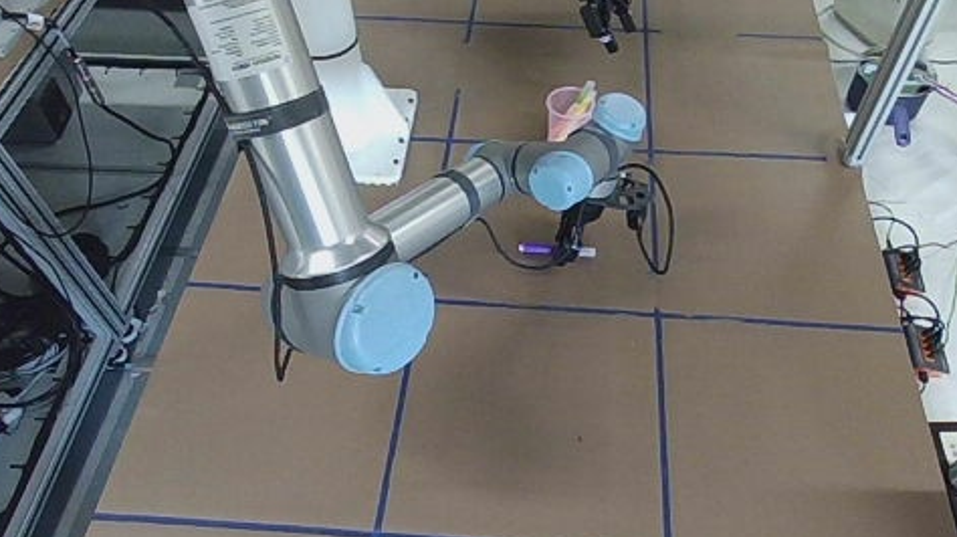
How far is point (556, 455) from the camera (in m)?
1.092
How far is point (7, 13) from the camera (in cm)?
172.5
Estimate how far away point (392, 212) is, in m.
0.949
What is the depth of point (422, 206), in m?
0.968
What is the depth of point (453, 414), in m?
1.129
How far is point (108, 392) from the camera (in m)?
2.105
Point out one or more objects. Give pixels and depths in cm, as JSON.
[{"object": "aluminium frame post", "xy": [905, 65], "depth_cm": 124.2}, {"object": "aluminium side frame", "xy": [33, 233], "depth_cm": 174.9}, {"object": "orange terminal block strip", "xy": [923, 338], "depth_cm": 129.4}]
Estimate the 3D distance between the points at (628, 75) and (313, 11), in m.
0.697
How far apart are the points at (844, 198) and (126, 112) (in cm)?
237.7
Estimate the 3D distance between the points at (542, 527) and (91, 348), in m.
1.606
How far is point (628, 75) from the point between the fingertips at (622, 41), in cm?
16.7
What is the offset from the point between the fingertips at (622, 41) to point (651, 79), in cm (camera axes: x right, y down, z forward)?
8.2, 2.3, 15.3
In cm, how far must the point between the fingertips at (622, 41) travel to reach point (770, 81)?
36.7
